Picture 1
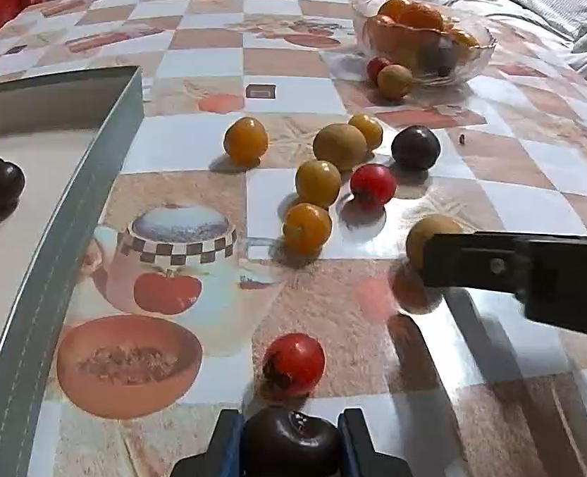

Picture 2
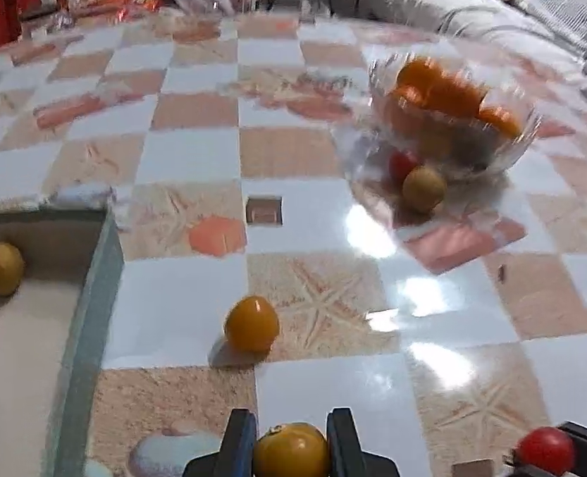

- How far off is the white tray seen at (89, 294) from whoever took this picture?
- 0.150 metres
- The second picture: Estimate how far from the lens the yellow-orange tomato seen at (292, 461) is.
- 0.097 metres
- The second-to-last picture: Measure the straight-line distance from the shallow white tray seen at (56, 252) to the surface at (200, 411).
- 0.073 metres
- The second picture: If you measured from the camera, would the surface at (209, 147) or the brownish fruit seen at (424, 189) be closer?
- the brownish fruit seen at (424, 189)
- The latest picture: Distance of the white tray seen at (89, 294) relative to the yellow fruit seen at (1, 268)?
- 0.067 metres
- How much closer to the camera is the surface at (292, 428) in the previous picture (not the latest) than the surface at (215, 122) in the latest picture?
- 0.207 metres
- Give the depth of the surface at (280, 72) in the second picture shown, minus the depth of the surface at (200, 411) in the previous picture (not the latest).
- 0.259 metres
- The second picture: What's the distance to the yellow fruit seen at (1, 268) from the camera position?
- 0.173 metres
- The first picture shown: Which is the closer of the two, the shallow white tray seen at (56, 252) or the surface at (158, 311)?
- the shallow white tray seen at (56, 252)
